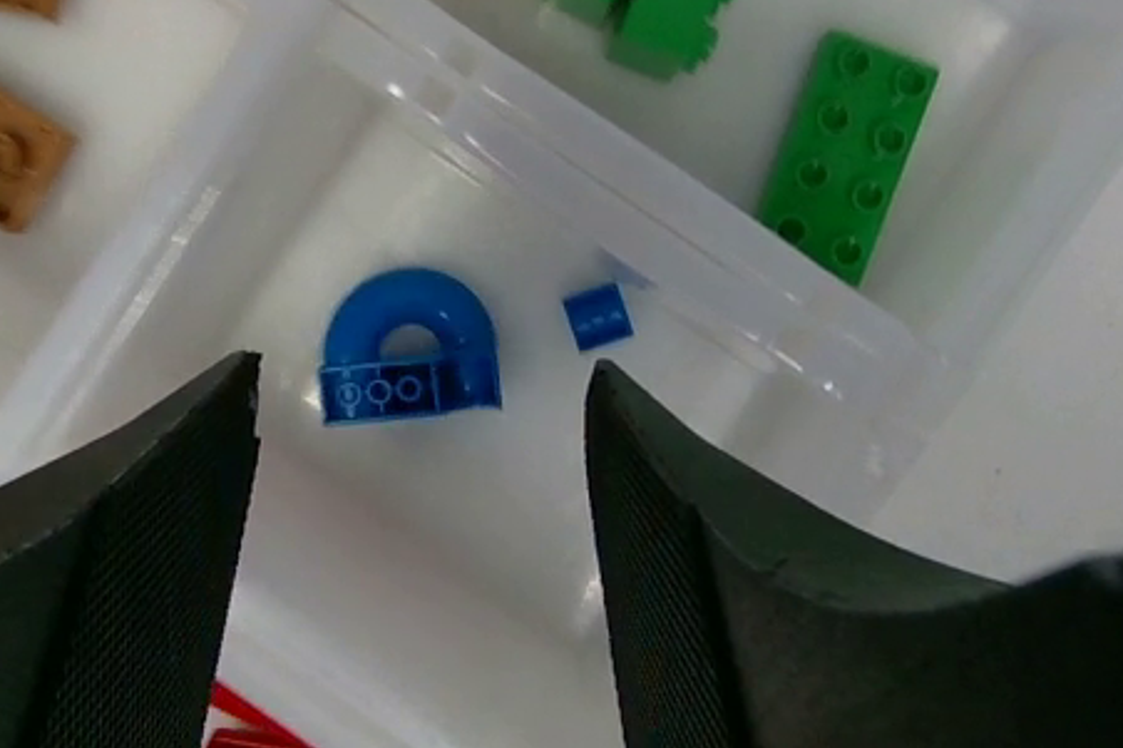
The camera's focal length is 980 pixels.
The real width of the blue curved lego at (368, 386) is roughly 47 millimeters.
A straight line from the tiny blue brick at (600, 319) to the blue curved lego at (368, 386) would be 65 millimeters long.
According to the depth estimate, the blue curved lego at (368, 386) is 258 millimeters from the camera.
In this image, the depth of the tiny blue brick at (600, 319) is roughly 264 millimeters.
